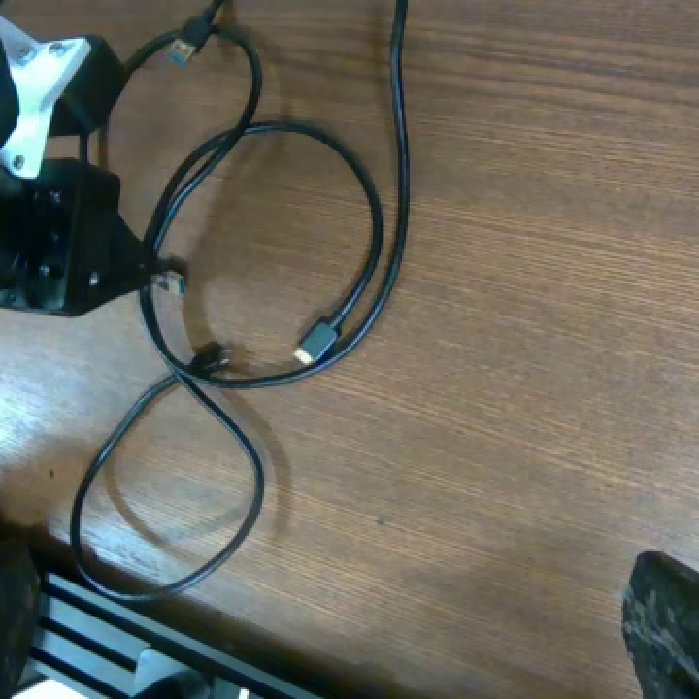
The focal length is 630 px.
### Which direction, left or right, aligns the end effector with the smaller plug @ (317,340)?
left

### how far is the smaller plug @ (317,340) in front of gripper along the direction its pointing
25.0 centimeters

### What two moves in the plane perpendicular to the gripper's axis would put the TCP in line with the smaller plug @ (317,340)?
1.2 centimeters left, 7.1 centimeters down

